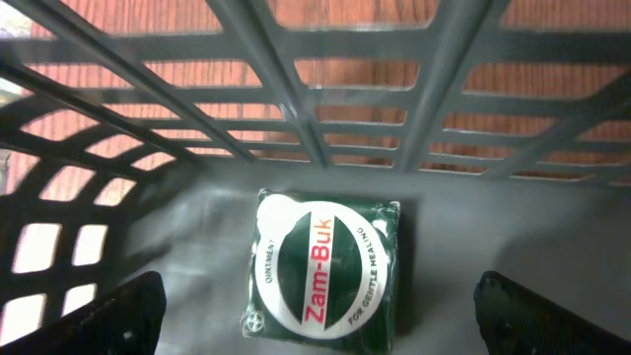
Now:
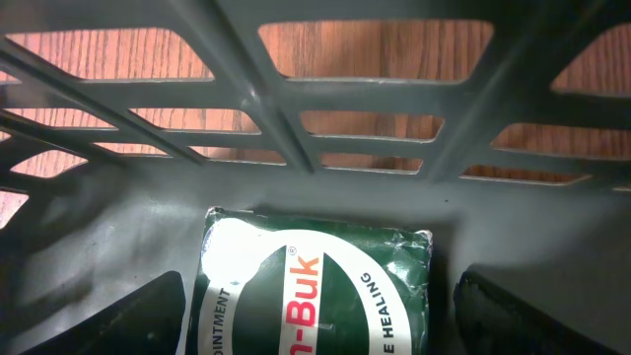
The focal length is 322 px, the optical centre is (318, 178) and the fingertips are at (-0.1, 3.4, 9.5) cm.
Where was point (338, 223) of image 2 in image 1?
[343, 198]
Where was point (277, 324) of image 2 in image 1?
[305, 260]
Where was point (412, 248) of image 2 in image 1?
[387, 212]
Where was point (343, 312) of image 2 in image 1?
[346, 251]
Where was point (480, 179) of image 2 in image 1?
[432, 171]
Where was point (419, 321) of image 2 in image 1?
[391, 255]
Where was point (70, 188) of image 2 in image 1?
[159, 178]
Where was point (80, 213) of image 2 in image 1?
[162, 195]
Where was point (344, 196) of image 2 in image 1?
[347, 182]
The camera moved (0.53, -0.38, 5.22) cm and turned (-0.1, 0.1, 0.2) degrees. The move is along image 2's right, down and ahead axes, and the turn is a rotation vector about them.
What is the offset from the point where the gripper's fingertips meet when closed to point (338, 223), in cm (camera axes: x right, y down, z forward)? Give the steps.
Same point in image 1: (343, 198)
Lens distortion: small
Corrected for the turn = (343, 198) rotated by (0.1, -0.1, -0.2) degrees = (343, 197)
Shift in y = 197 - 223 = -26 px
Pixels from centre = 197 - 178 = 19 px
Depth = (focal length * move down - pixels from centre * move ahead) / shift = (322 * (-0.38) - 19 * 5.22) / (-26) = (-122.36 - 99.18) / (-26) = -221.54 / (-26) = 8.5 cm
Right of the camera = (x - centre x) * depth / focal length = (338 - 318) * 8.5 / 322 = 0.5 cm
Down from the camera = (y - centre y) * depth / focal length = (223 - 178) * 8.5 / 322 = 1.2 cm
Offset = (right, down, depth) - fingertips = (0.5, 1.2, 8.5) - (-0.1, 3.4, 9.5) = (0.6, -2.2, -1.0) cm
Between the fingers? no
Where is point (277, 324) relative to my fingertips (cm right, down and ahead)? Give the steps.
Same point in image 1: (305, 260)
Lens distortion: small
Corrected for the turn = (305, 260) rotated by (0.1, -0.1, -0.2) degrees = (305, 259)
Shift in y = 259 - 324 = -65 px
Pixels from centre = 259 - 178 = 81 px
Depth = (focal length * move down - pixels from centre * move ahead) / shift = (322 * (-0.38) - 81 * 5.22) / (-65) = (-122.36 - 422.82) / (-65) = -545.18 / (-65) = 8.4 cm
Right of the camera = (x - centre x) * depth / focal length = (277 - 318) * 8.4 / 322 = -1.1 cm
Down from the camera = (y - centre y) * depth / focal length = (324 - 178) * 8.4 / 322 = 3.8 cm
Offset = (right, down, depth) - fingertips = (-1.1, 3.8, 8.4) - (-0.1, 3.4, 9.5) = (-1.0, 0.4, -1.1) cm
Between the fingers? yes
